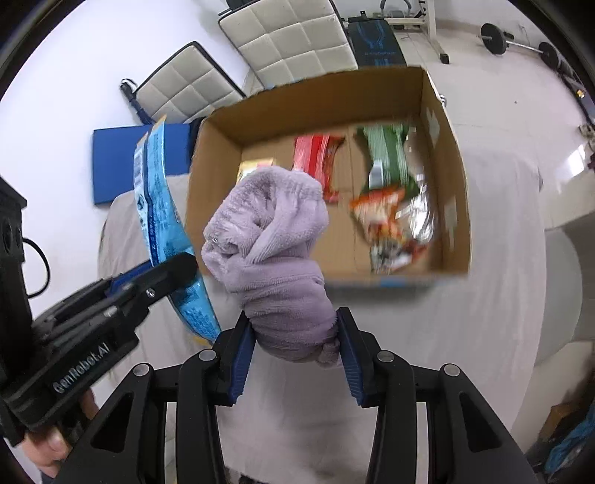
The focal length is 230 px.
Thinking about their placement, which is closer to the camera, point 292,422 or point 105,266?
point 292,422

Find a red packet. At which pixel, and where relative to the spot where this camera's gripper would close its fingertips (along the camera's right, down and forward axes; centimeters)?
(317, 155), offset (2.6, -16.7, 16.2)

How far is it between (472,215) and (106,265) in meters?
0.89

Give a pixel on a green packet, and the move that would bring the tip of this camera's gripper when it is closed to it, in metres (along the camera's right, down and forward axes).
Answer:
[387,155], offset (0.102, -0.146, 0.101)

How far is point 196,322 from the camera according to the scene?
0.430 ft

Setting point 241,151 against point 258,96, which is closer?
point 258,96

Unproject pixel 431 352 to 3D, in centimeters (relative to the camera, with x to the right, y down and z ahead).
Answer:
(17.5, 13.0, 23.9)

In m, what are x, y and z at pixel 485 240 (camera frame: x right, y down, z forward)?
(0.250, -0.015, 0.227)

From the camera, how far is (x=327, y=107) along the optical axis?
0.902 feet

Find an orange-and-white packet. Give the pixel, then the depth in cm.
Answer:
[387,224], 23.4 cm

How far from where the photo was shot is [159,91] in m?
0.60

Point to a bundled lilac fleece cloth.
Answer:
(272,253)

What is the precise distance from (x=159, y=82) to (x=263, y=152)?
27.26 inches

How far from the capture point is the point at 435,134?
20.5 centimetres

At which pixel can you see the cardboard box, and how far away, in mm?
(456,187), 174 mm

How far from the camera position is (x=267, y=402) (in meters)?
0.31

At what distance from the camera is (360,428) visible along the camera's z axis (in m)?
0.25

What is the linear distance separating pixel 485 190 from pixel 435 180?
3.55 inches

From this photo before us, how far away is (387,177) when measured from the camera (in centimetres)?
23.5

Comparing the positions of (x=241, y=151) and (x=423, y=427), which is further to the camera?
(x=241, y=151)

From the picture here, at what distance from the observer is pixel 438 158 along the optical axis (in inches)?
8.39

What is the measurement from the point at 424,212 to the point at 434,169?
0.187 feet
